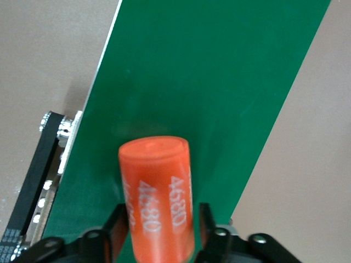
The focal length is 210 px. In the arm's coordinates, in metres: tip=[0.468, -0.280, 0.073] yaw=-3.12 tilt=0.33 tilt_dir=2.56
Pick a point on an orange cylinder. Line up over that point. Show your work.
Orange cylinder: pixel (156, 199)
Where the gripper would land: (163, 214)
Offset right in the picture ≈ -0.009 m
Offset up in the picture ≈ 0.033 m
Picture right, in the arm's axes = (cos(yaw), sin(yaw)) = (cos(-3.12), sin(-3.12)) = (-1.000, -0.022)
Picture up, in the arm's axes = (-sin(yaw), cos(yaw)) = (0.022, -1.000)
Move = offset right · picture right + offset up · picture up = -0.009 · (-1.000, -0.022) + 0.033 · (0.022, -1.000) = (0.010, -0.033) m
Goal = tip + move = (0.468, -0.280) + (0.010, -0.033) = (0.478, -0.313) m
Length of the move = √(0.010² + (-0.033)²) = 0.034 m
Lined up to begin with (within 0.02 m)? 0.034 ≥ 0.02, so no
